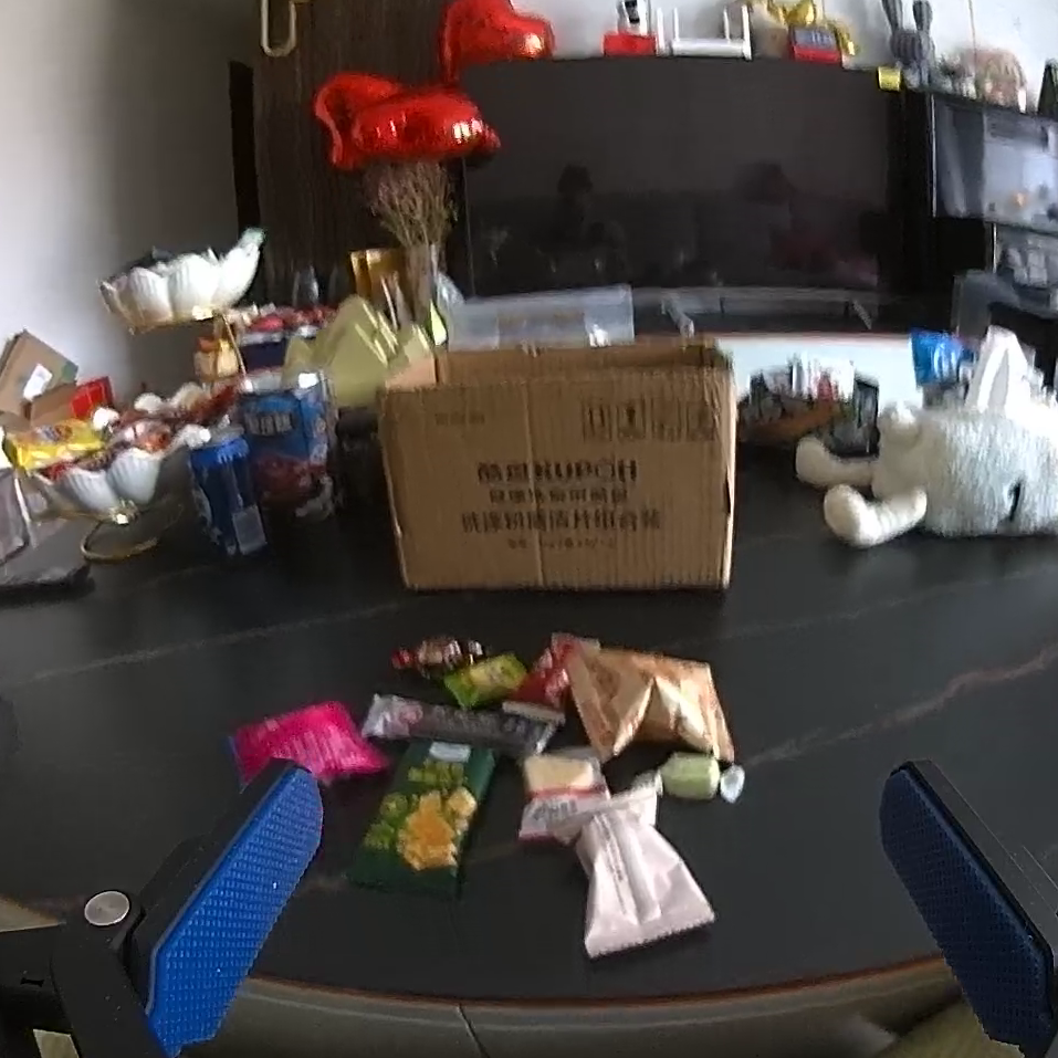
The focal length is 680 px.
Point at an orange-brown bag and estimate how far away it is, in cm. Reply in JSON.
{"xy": [647, 701], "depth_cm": 32.7}
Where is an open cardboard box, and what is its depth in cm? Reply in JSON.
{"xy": [564, 474], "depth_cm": 44.1}
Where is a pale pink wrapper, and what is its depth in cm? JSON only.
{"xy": [641, 878], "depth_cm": 25.2}
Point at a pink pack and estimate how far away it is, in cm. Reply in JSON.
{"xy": [310, 740], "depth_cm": 31.7}
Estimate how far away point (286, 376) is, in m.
0.679
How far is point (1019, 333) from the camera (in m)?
1.795
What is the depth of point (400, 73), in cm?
153.2
